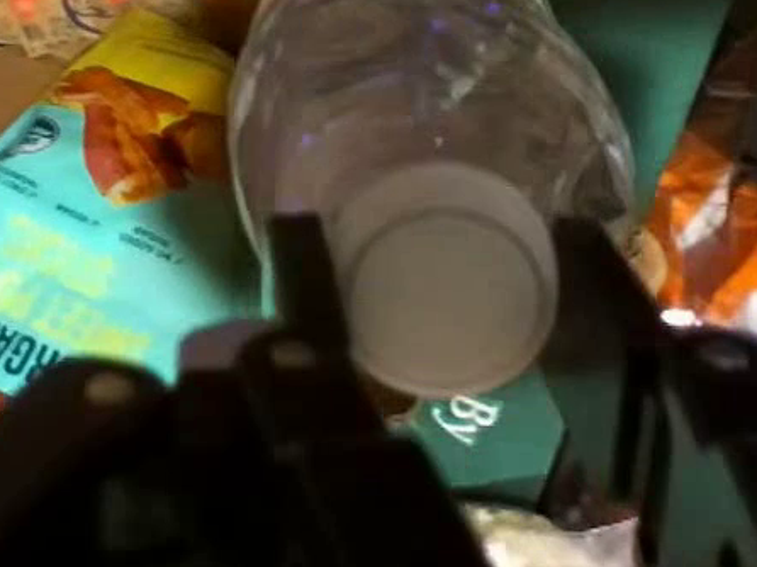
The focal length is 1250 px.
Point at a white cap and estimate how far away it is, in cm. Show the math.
Position in the image: (438, 230)
Edge pixels: (425, 161), (471, 392)
Size in pixels = √((471 − 425)² + (392 − 161)²) = 236 px
True size ≈ 3.1 cm
Depth = focal length × true size / size in pixels = 1250 × 3.1 / 236 = 16.4 cm
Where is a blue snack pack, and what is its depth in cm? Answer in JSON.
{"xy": [68, 255], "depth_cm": 66.7}
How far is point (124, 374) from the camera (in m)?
0.12
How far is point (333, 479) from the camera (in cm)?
9.9
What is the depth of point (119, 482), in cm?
11.2
